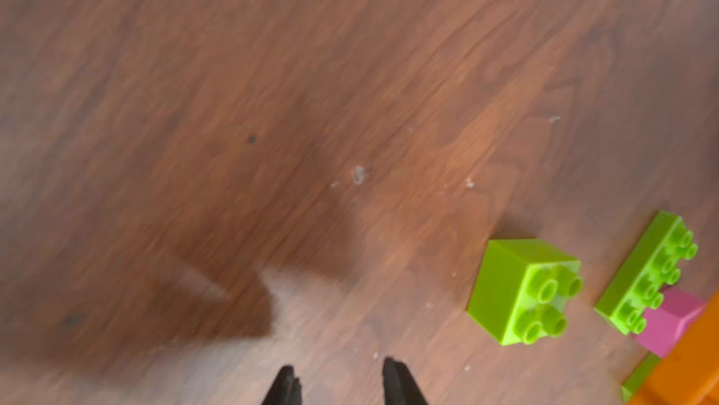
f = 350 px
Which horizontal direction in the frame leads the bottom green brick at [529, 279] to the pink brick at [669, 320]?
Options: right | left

right

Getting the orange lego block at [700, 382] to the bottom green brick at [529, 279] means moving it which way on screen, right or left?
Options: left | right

left

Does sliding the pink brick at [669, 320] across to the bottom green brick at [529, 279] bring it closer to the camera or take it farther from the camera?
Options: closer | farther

closer

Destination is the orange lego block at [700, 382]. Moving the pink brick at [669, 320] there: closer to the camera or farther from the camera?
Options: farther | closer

closer

